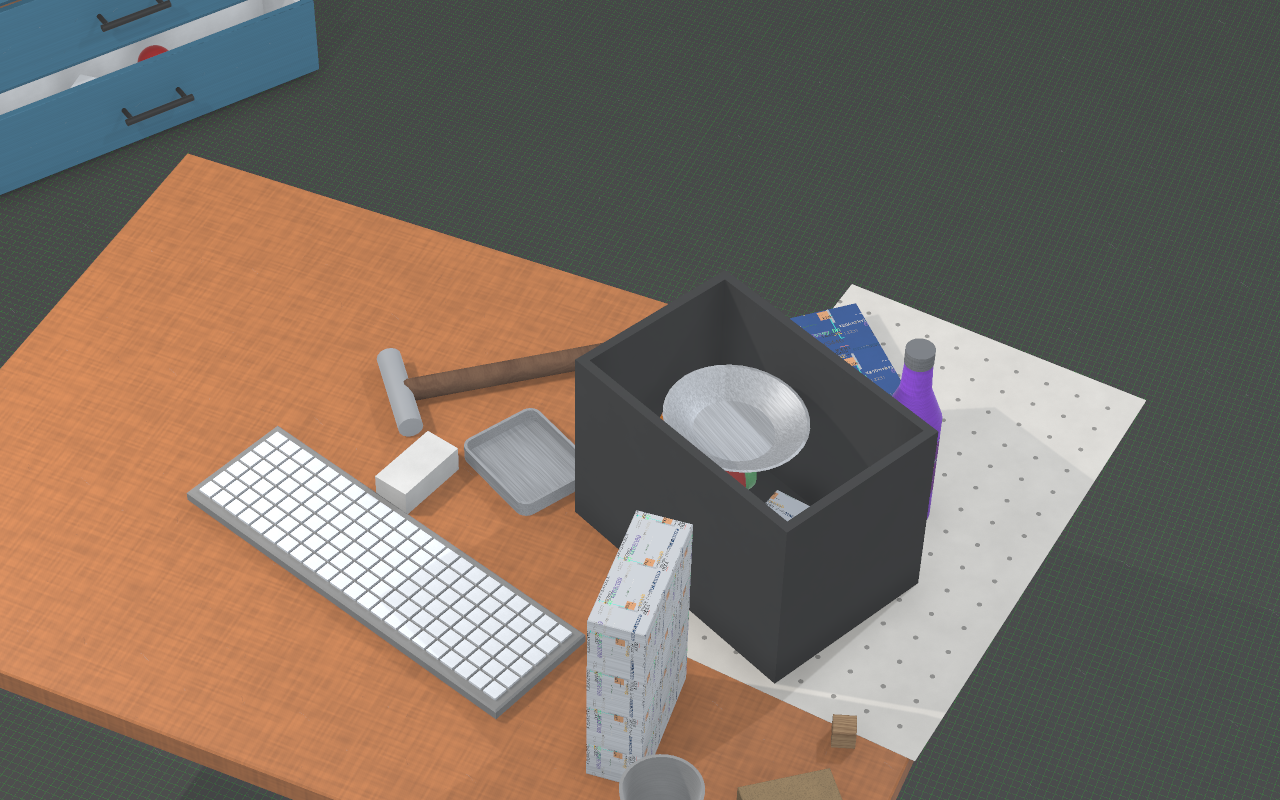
farther one between the box at (638,644) and the tray at (524,461) ... the tray
the keyboard at (388,571) distance from viewpoint ... 2.78 m
the spot at pixel (1012,463) depth ... 2.92 m
distance camera to the spot at pixel (682,55) ... 4.45 m
the block at (417,472) z distance from camera ... 2.86 m
range to the spot at pixel (792,106) ... 4.36 m
the spot at pixel (594,764) observed depth ... 2.61 m
the spot at pixel (363,655) range from camera ... 2.72 m
